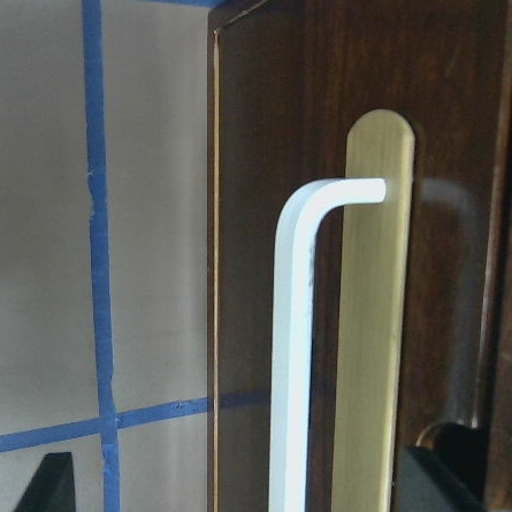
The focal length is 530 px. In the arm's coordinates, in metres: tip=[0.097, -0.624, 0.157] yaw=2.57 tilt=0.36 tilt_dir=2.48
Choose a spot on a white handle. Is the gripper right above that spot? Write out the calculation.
White handle: at (302, 215)
Spot straight below the gripper: (118, 333)
Error right in the image ≈ 0.022 m
Error up in the image ≈ 0.073 m
Image right, in the arm's axes = (cos(yaw), sin(yaw)) = (cos(2.57), sin(2.57)) = (-0.841, 0.541)
Image up, in the arm's axes = (-sin(yaw), cos(yaw)) = (-0.541, -0.841)
Move = error right × image right + error up × image up = 0.022 × (-0.841, 0.541) + 0.073 × (-0.541, -0.841) = (-0.058, -0.049) m
Target = tip + move = (0.097, -0.624) + (-0.058, -0.049) = (0.039, -0.673) m
Distance to move = √((-0.058)² + (-0.049)²) = 0.076 m
Lined up (within 0.02 m)? 0.076 ≥ 0.02, so no
